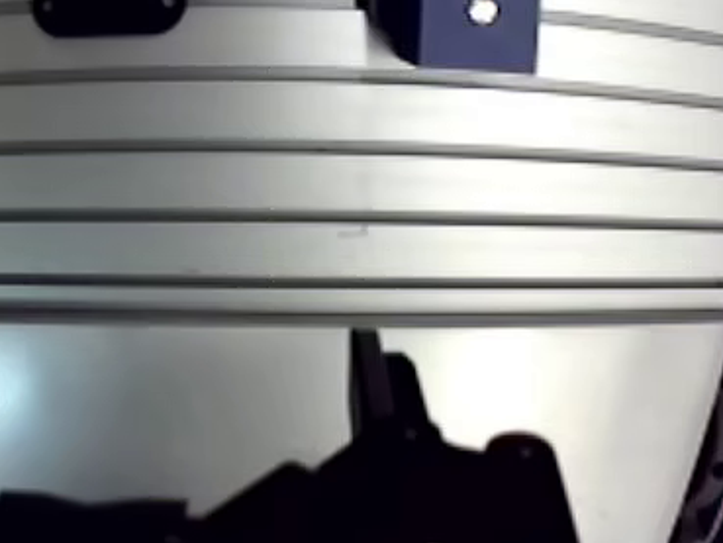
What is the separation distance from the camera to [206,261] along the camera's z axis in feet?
1.742

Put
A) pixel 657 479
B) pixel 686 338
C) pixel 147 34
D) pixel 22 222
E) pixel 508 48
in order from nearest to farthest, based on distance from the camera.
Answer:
pixel 508 48 → pixel 147 34 → pixel 22 222 → pixel 686 338 → pixel 657 479

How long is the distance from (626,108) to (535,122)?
74mm

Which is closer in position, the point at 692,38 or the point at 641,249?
the point at 692,38

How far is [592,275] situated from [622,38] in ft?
0.603

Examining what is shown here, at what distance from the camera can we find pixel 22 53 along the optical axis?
1.514 ft

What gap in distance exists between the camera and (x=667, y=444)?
632 mm

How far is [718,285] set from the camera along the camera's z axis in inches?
23.35

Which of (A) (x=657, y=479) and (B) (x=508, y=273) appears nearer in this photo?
(B) (x=508, y=273)

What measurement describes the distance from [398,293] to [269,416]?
5.42 inches

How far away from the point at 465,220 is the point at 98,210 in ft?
0.869

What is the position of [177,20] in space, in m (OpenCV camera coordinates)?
(-0.119, -0.164, 0.461)

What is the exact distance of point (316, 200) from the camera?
0.525 m

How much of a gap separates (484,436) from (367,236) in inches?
7.82

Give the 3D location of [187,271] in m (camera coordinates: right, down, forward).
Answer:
(-0.125, 0.000, 0.532)

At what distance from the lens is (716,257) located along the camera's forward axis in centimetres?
58.1

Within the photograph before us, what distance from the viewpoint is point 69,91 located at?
47.5cm

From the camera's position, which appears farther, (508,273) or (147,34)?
(508,273)

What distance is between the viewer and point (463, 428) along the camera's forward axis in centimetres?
59.8

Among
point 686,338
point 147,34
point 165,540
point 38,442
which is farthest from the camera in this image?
point 686,338

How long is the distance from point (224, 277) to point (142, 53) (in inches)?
6.71

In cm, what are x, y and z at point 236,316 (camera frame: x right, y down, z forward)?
(-9.2, 3.3, 54.6)

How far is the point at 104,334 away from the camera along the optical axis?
527mm
